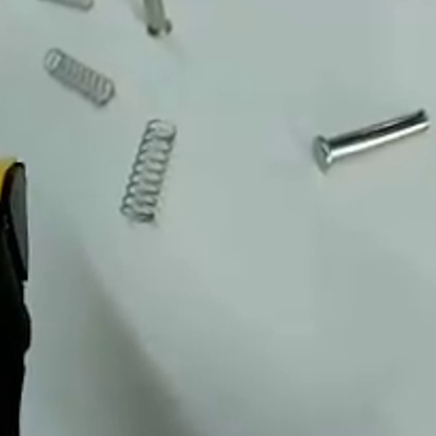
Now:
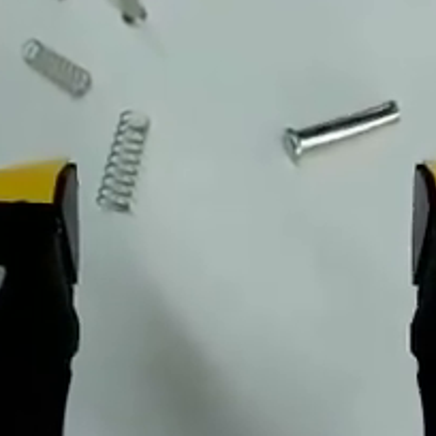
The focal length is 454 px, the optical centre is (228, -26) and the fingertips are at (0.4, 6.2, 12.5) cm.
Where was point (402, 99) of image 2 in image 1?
[429, 107]
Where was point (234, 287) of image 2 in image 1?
[262, 295]
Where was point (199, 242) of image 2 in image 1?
[227, 251]
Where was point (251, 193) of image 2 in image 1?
[279, 202]
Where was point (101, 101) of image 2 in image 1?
[125, 110]
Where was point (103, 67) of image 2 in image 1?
[128, 77]
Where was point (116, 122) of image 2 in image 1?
[142, 132]
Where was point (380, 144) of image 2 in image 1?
[409, 153]
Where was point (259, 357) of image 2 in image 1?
[289, 366]
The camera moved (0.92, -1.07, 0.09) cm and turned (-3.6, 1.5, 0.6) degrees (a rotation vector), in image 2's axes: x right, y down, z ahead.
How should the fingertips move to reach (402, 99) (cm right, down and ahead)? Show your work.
In image 1: (429, 107)
Lens distortion: too large to triangulate
Estimated depth ≈ 22.8 cm
Right of the camera ≈ 9.5 cm
Down from the camera ≈ 6.8 cm
From the fingertips = (right, down, depth) - fingertips = (9.5, 6.8, 22.8) - (0.4, 6.2, 12.5) = (9.1, 0.6, 10.3) cm
Is that point where the fingertips would close? no
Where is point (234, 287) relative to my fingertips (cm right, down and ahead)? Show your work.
In image 1: (262, 295)
Lens distortion: noticeable, but triangulation still works here
With the camera's turn undone = (262, 295) rotated by (3.6, -1.5, -0.6) degrees = (252, 253)
Parallax in y = 253 - 287 = -34 px
Pixels from centre = 253 - (-26) = 279 px
Depth = (focal length · move down - pixels from centre · move ahead) / parallax = (454 · (-1.07) - 279 · 0.09) / (-34) = (-485.78 - 25.11) / (-34) = -510.89 / (-34) = 15.0 cm
Right of the camera ≈ 0.2 cm
Down from the camera ≈ 12.5 cm
From the fingertips = (right, down, depth) - fingertips = (0.2, 12.5, 15.0) - (0.4, 6.2, 12.5) = (-0.2, 6.3, 2.5) cm
Is that point where the fingertips would close? no
